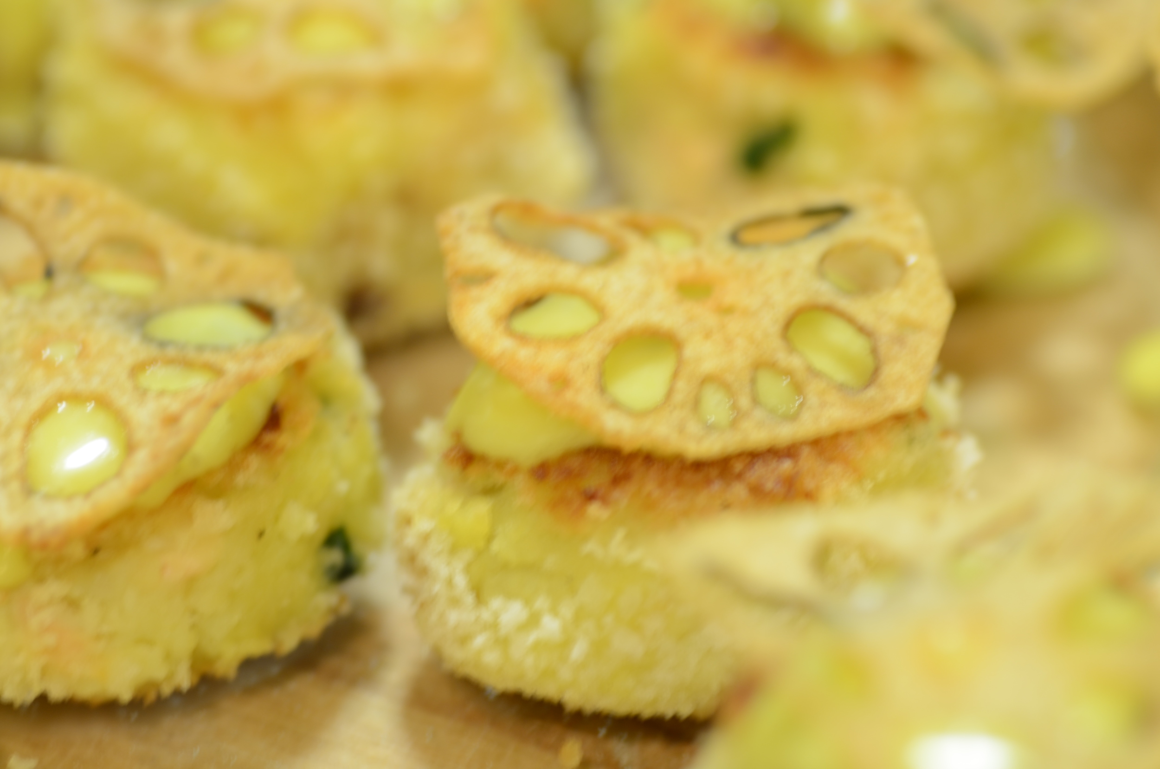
[request] Along whichever side is longest, how long is the fried lotus root slice at pixel (x=704, y=315) (cm)? Digits only.
[reply] 4.4
[request] how far is the fried lotus root slice at pixel (x=704, y=315) from the breaded salmon cake at pixel (x=658, y=425) in real life
(Unit: cm) Digits only.
[reply] 1.4
[request] Please work out how wide the breaded salmon cake at pixel (x=658, y=425) is. (Unit: cm) Digits only.
[reply] 4.7
